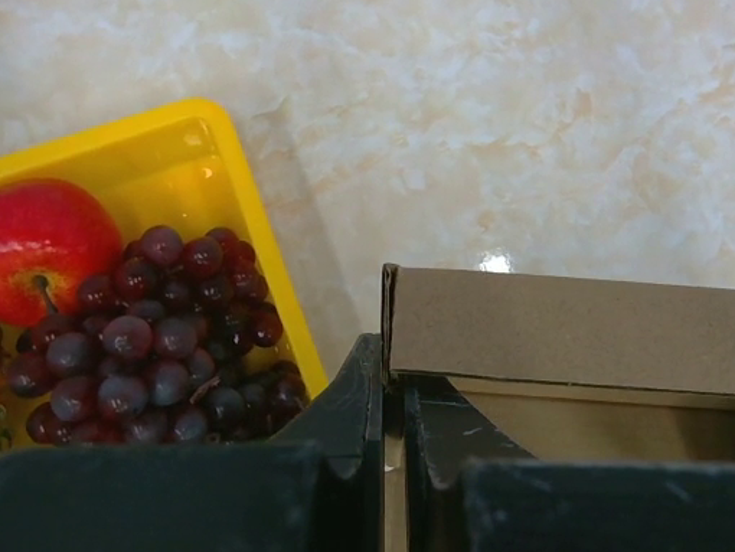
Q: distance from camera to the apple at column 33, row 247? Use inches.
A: The distance from the camera to the apple at column 33, row 247 is 10.8 inches.
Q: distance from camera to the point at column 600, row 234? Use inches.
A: The distance from the camera to the point at column 600, row 234 is 15.3 inches.
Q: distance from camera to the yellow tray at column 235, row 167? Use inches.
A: The distance from the camera to the yellow tray at column 235, row 167 is 12.1 inches.
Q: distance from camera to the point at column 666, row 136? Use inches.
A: The distance from the camera to the point at column 666, row 136 is 15.7 inches.
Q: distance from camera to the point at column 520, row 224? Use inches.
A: The distance from the camera to the point at column 520, row 224 is 15.1 inches.
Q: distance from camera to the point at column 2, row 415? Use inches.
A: The distance from the camera to the point at column 2, row 415 is 11.4 inches.
